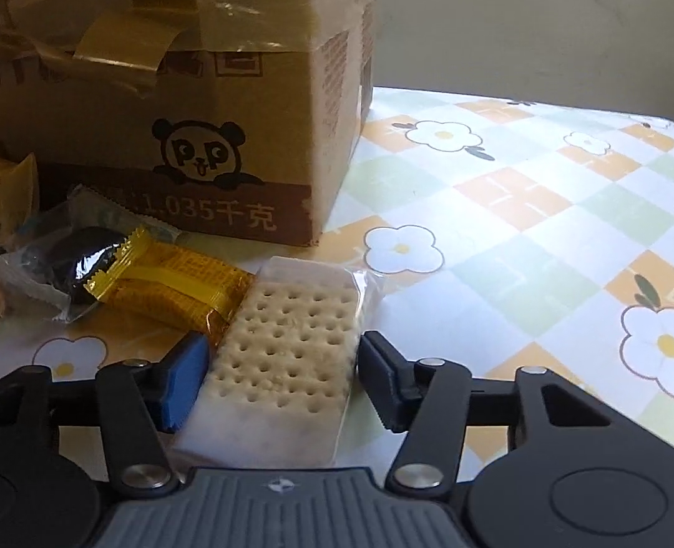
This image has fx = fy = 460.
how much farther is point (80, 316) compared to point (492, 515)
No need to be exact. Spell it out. Thirteen centimetres
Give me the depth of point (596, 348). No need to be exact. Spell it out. Eighteen centimetres
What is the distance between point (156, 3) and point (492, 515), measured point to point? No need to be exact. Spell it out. Twenty centimetres
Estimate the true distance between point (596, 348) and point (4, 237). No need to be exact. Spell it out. Twenty-eight centimetres
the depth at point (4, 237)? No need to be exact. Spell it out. Nineteen centimetres
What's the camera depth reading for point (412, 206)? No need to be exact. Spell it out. Twenty-six centimetres
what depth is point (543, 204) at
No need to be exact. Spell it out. Twenty-six centimetres
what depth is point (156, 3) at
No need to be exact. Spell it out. Fifteen centimetres
